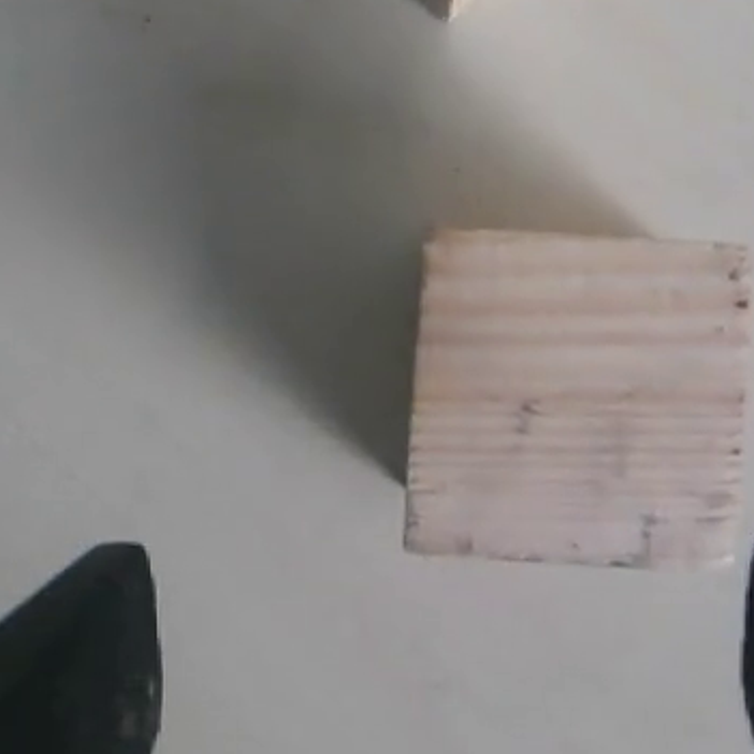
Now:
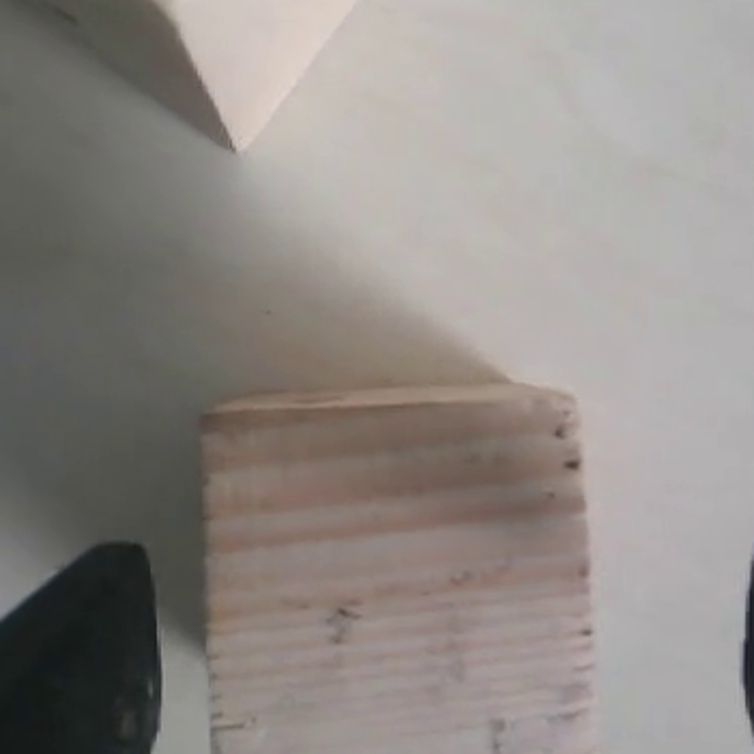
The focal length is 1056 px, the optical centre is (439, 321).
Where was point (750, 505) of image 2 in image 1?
out of view
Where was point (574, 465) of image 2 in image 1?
[743, 304]
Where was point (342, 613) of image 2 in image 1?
[527, 409]
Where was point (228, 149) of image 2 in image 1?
[440, 17]
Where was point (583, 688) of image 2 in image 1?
[728, 498]
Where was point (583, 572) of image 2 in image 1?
[739, 399]
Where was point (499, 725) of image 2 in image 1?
[650, 520]
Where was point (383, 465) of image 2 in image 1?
[575, 287]
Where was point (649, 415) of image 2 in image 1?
out of view
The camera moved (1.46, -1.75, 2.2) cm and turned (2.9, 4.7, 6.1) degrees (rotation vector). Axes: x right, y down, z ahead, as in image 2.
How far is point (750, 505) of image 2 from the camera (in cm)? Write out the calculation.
Same point in image 1: out of view, so can't triangulate
Estimated depth ≈ 19.6 cm
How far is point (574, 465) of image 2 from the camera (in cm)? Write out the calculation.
Same point in image 1: (743, 304)
Lens distortion: small
Corrected for the turn = (743, 304) rotated by (-2.9, -4.7, -6.1) degrees = (651, 330)
Parallax in y = 330 - 465 = -135 px
Pixels from centre = 330 - 321 = 9 px
Depth = (focal length * move down - pixels from centre * move ahead) / parallax = (1056 * (-1.75) - 9 * 2.2) / (-135) = (-1848 - 19.8) / (-135) = -1867.8 / (-135) = 13.8 cm
